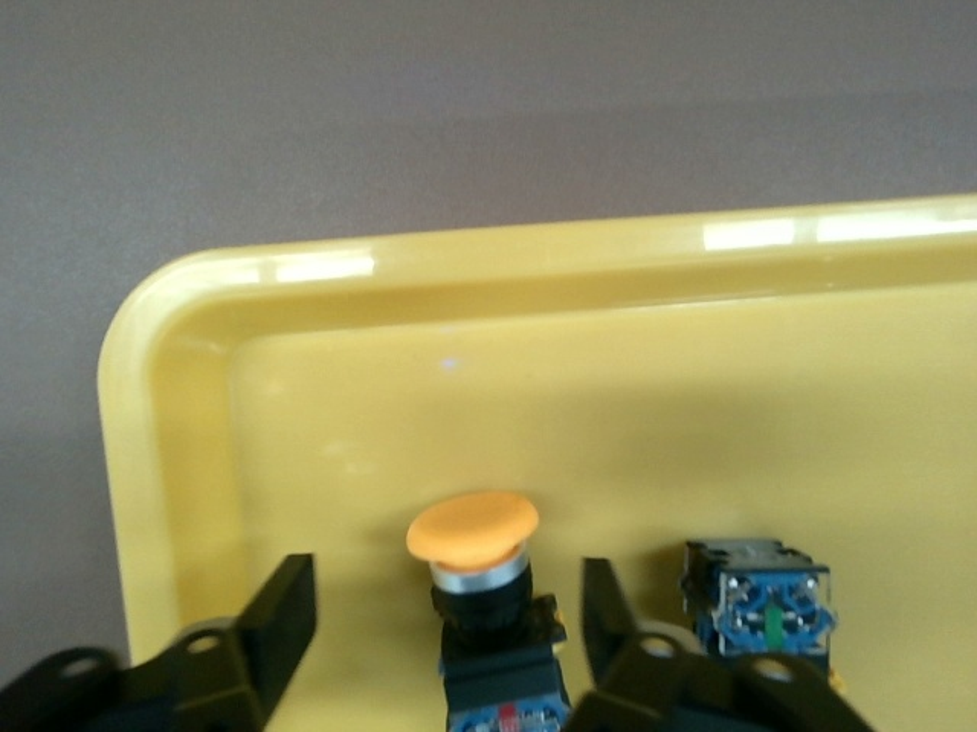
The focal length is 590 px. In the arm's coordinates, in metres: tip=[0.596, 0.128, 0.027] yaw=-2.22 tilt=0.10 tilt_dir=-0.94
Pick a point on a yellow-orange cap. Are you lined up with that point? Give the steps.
Yellow-orange cap: at (475, 539)
Where the gripper would land: (453, 583)
Error right in the picture ≈ 0.006 m
Error up in the picture ≈ 0.012 m
Picture right, in the arm's axes = (cos(yaw), sin(yaw)) = (cos(-2.22), sin(-2.22)) = (-0.605, -0.797)
Picture up, in the arm's axes = (-sin(yaw), cos(yaw)) = (0.797, -0.605)
Move = error right × picture right + error up × picture up = 0.006 × (-0.605, -0.797) + 0.012 × (0.797, -0.605) = (0.006, -0.012) m
New position = tip + move = (0.596, 0.128) + (0.006, -0.012) = (0.602, 0.116) m
Length of the move = √(0.006² + (-0.012)²) = 0.013 m
Lined up (within 0.02 m)? 0.013 < 0.02, so yes
